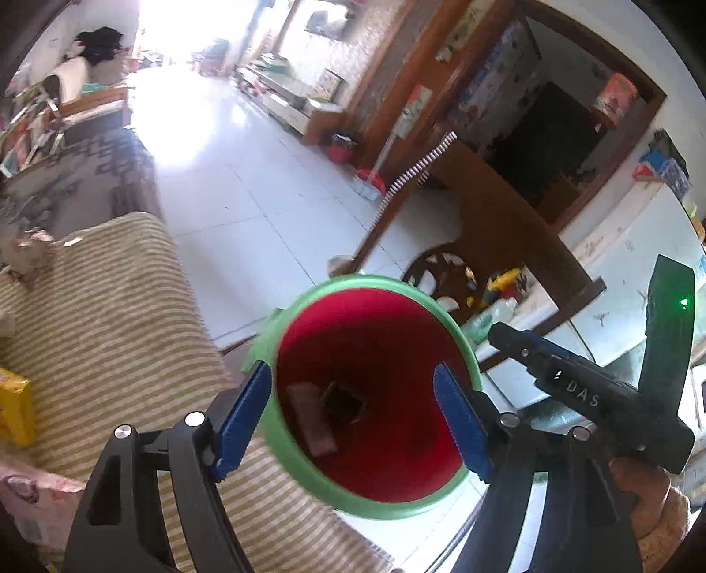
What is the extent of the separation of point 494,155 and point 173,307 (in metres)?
3.851

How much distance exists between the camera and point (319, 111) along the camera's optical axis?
1940 mm

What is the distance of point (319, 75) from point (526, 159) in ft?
8.743

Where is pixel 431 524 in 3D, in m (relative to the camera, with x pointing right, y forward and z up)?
(0.340, 0.833, -0.984)

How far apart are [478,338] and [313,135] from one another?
6.967 ft

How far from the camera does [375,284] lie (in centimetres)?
30.4

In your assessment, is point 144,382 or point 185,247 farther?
point 185,247

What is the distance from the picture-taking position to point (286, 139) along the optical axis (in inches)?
83.64

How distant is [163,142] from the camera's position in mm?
1498

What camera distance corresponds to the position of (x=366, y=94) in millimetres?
1855

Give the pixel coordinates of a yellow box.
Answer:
(16, 410)

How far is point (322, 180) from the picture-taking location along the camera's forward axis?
1899 mm

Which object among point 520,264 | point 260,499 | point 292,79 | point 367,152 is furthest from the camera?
point 292,79

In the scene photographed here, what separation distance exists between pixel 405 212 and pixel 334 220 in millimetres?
717

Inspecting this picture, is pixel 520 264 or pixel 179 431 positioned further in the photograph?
pixel 520 264

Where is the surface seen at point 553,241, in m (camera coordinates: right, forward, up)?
(0.318, 0.339, 0.088)

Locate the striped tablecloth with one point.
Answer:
(102, 318)

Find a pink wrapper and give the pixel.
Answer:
(40, 498)

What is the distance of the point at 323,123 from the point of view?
206.9cm

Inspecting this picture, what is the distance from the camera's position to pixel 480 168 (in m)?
0.390
